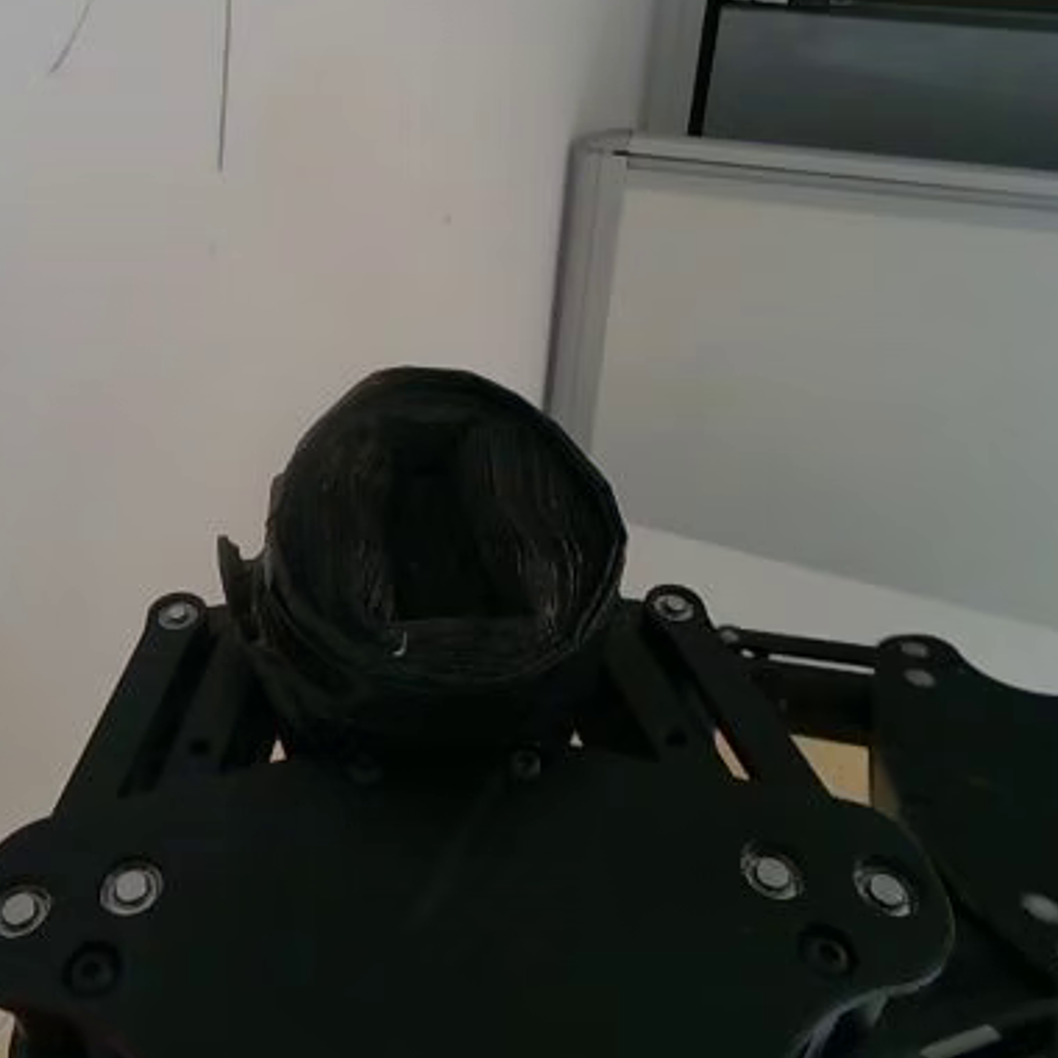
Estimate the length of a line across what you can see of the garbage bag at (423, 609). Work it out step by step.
Actual size ~ 5.0 cm
Opposite edges: (423, 368), (423, 755)
Size in the image = 755 - 368 = 387 px
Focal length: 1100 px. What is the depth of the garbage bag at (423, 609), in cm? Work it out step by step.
Depth = focal length * actual size / size in the image = 1100 * 5.0 / 387 = 14.2 cm
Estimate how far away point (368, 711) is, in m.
0.13
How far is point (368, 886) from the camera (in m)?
0.12
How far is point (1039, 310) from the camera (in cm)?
89.2
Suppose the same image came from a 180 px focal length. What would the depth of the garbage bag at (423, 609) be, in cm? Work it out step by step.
Depth = focal length * actual size / size in the image = 180 * 5.0 / 387 = 2.3 cm
